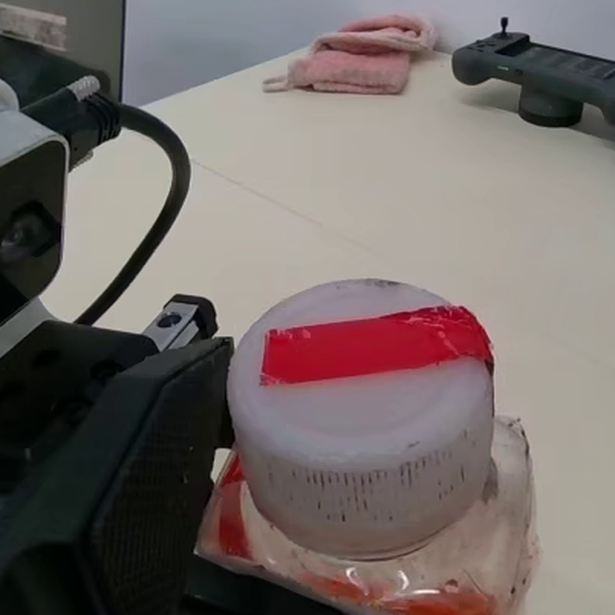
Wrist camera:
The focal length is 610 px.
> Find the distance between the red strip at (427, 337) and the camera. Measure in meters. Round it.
approximately 0.10 m
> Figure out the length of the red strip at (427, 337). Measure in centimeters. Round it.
approximately 4 cm
